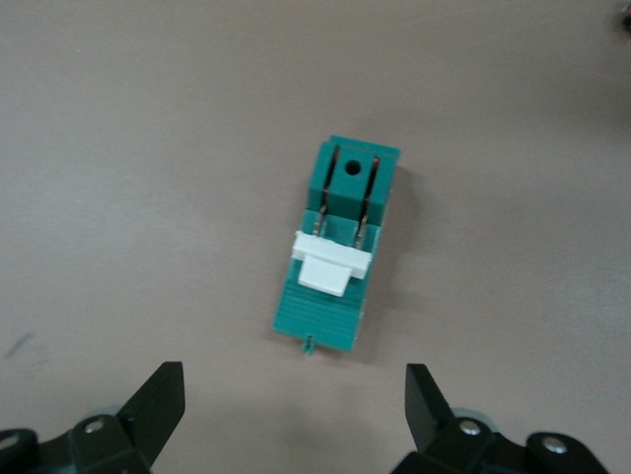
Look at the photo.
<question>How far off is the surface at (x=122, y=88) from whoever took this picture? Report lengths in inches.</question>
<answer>11.1 inches.</answer>
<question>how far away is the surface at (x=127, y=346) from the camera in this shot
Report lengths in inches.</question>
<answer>9.1 inches.</answer>
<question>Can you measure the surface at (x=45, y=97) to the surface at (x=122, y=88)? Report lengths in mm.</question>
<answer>60 millimeters.</answer>
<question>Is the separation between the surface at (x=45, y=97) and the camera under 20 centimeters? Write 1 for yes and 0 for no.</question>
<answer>0</answer>
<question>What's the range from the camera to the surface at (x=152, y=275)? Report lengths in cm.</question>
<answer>24.2 centimeters.</answer>
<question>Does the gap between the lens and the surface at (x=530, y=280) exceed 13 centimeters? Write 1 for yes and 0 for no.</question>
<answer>1</answer>
